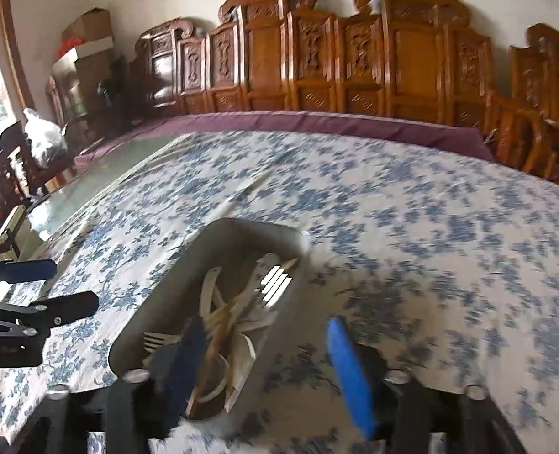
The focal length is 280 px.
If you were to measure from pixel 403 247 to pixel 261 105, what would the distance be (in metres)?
1.21

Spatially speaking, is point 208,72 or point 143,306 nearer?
point 143,306

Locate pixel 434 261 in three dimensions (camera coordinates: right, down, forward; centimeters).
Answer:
(18.8, 3.7, 30.3)

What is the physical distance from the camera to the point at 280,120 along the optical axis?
1.12 metres

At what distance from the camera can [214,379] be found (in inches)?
7.72

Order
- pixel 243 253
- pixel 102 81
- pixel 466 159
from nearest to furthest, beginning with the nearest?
pixel 243 253, pixel 466 159, pixel 102 81

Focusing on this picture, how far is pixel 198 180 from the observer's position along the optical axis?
0.53m

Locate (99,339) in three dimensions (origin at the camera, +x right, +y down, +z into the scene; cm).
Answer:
(-20.8, 12.6, 25.7)

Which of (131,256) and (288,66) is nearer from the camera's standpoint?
(131,256)

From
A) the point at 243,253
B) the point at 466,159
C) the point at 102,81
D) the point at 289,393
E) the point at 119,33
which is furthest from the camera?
the point at 119,33

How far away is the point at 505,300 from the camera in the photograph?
239mm

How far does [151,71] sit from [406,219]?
1821 mm

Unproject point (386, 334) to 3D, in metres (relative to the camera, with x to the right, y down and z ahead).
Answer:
(0.102, 0.099, 0.238)

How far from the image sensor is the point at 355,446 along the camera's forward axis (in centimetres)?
16.1

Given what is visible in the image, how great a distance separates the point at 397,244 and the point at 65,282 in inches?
18.98

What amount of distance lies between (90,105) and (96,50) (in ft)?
1.36

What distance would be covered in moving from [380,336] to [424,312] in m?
0.06

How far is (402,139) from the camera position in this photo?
0.88 meters

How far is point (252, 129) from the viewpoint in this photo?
1.07m

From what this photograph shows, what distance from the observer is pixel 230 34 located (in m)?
1.22

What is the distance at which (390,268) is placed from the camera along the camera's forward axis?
30.2 cm

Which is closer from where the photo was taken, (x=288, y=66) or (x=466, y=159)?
(x=466, y=159)

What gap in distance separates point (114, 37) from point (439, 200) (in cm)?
227.7
